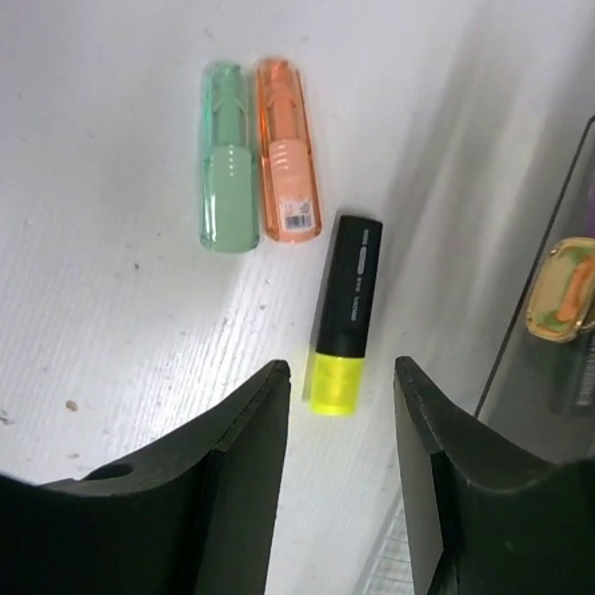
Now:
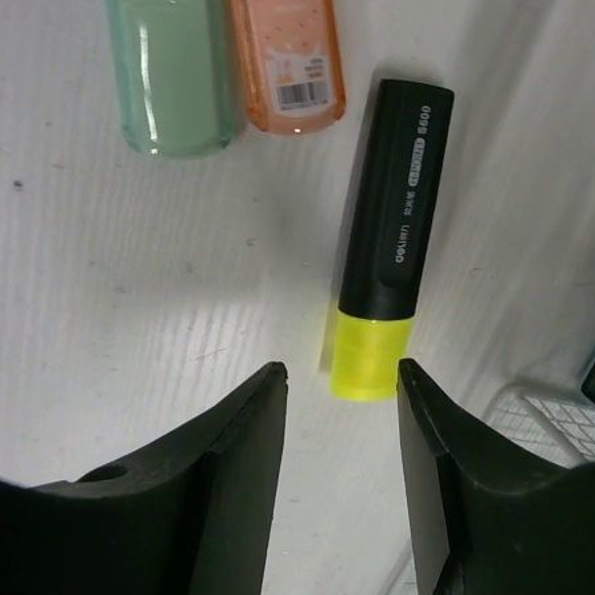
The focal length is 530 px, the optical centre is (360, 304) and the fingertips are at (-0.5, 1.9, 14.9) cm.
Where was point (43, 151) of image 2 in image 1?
[153, 248]
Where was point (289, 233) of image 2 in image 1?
[286, 302]
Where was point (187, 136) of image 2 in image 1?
[234, 241]
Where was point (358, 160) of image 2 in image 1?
[328, 260]
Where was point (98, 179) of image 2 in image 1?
[180, 265]
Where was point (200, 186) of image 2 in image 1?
[236, 272]
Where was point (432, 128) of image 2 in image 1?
[371, 241]
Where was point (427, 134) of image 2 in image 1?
[367, 244]
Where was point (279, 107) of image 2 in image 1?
[285, 227]
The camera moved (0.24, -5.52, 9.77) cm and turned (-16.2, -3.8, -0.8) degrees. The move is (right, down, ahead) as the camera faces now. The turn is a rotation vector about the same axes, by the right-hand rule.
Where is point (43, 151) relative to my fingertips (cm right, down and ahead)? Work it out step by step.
In image 1: (153, 248)
Lens distortion: small
Corrected for the turn = (153, 248) rotated by (16.2, 3.8, 0.8) degrees = (181, 88)
Shift in x = 181 − 43 = 138 px
Pixels from centre = 181 − 360 = -179 px
Depth = (focal length × move right − pixels from centre × move ahead) / shift = (530 × 0.24 − (-179) × 9.77) / 138 = (127.2 − (-1748.83)) / 138 = 1876.03 / 138 = 13.6 cm
Right of the camera ≈ -8.3 cm
Down from the camera ≈ -4.0 cm
From the fingertips = (right, down, depth) − fingertips = (-8.3, -4.0, 13.6) − (-0.5, 1.9, 14.9) = (-7.8, -5.9, -1.3) cm
Between the fingers? no
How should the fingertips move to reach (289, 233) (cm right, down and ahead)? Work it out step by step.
In image 1: (286, 302)
Lens distortion: small
Corrected for the turn = (286, 302) rotated by (16.2, 3.8, 0.8) degrees = (321, 148)
Shift in y = 148 − 233 = -85 px
Pixels from centre = 148 − 304 = -156 px
Depth = (focal length × move down − pixels from centre × move ahead) / shift = (530 × (-5.52) − (-156) × 9.77) / (-85) = (-2925.6 − (-1524.12)) / (-85) = -1401.48 / (-85) = 16.5 cm
Right of the camera = (x − centre x) × depth / focal length = (289 − 360) × 16.5 / 530 = -2.2 cm
Down from the camera = (y − centre y) × depth / focal length = (233 − 304) × 16.5 / 530 = -2.2 cm
From the fingertips = (right, down, depth) − fingertips = (-2.2, -2.2, 16.5) − (-0.5, 1.9, 14.9) = (-1.7, -4.1, 1.6) cm
Between the fingers? no
